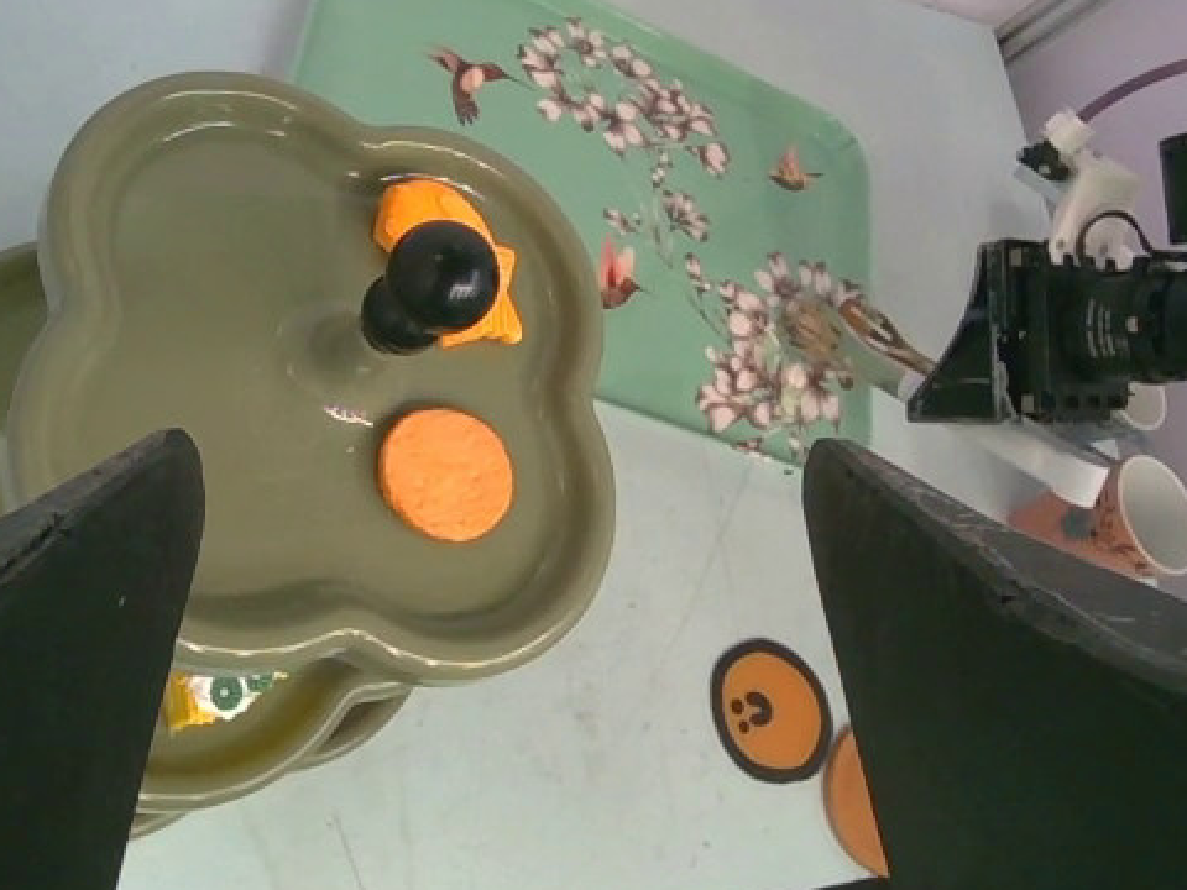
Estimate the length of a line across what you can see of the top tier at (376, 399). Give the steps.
Real span ≈ 17.2 cm
Edges: (38, 337), (602, 441)
Apparent span = √((602 − 38)² + (441 − 337)²) = 574 px
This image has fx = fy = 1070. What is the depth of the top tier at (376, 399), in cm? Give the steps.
Distance from the camera = focal length × real span ÷ apparent span = 1070 × 17.2 ÷ 574 = 32.1 cm
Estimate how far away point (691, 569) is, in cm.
65.7
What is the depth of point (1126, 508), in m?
0.716
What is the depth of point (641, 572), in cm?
64.2
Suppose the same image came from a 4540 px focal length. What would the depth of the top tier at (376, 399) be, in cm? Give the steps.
Distance from the camera = focal length × real span ÷ apparent span = 4540 × 17.2 ÷ 574 = 136.0 cm
